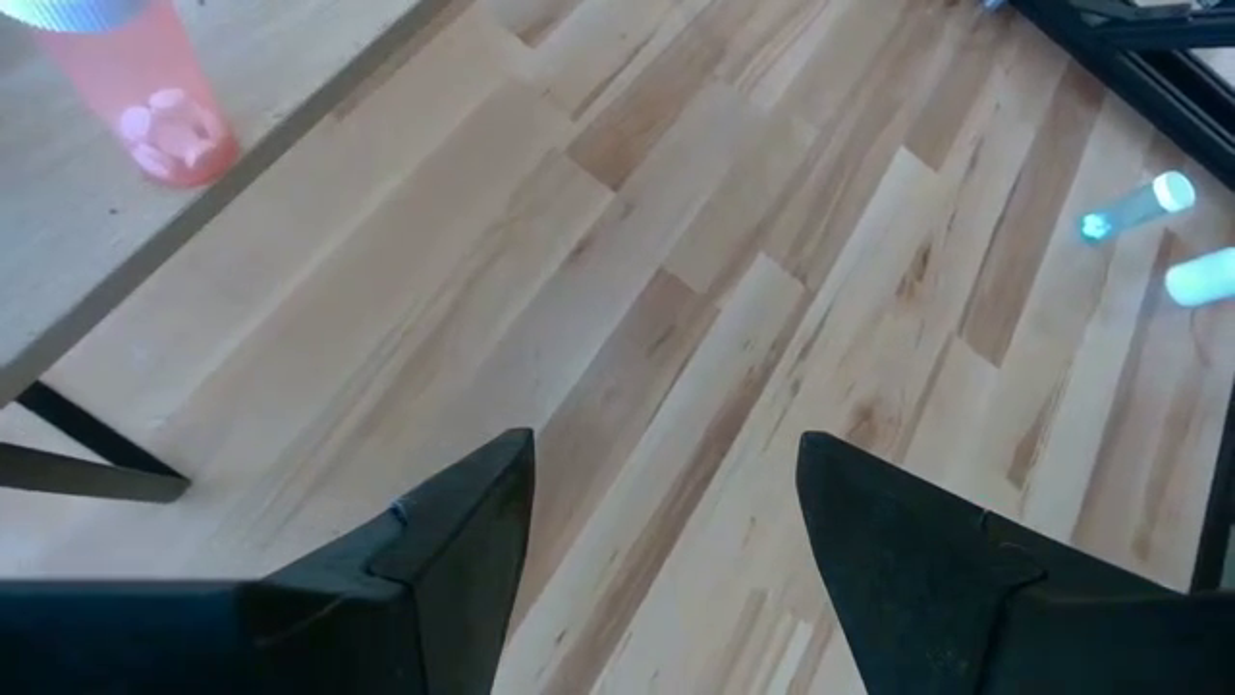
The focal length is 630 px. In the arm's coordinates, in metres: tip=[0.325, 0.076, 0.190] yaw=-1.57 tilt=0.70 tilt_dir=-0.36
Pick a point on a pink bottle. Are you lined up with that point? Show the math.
Pink bottle: pixel (118, 45)
Going straight down, the gripper lands at: (523, 515)
Error right in the picture ≈ -0.103 m
Error up in the picture ≈ 0.073 m
Picture right, in the arm's axes = (cos(yaw), sin(yaw)) = (cos(-1.57), sin(-1.57)) = (0.001, -1.000)
Picture up, in the arm's axes = (-sin(yaw), cos(yaw)) = (1.000, 0.001)
Move = error right × picture right + error up × picture up = -0.103 × (0.001, -1.000) + 0.073 × (1.000, 0.001) = (0.073, 0.103) m
Target = tip + move = (0.325, 0.076) + (0.073, 0.103) = (0.398, 0.179) m
Distance to move = √(0.073² + 0.103²) = 0.126 m
Lined up (within 0.02 m)? 0.126 ≥ 0.02, so no
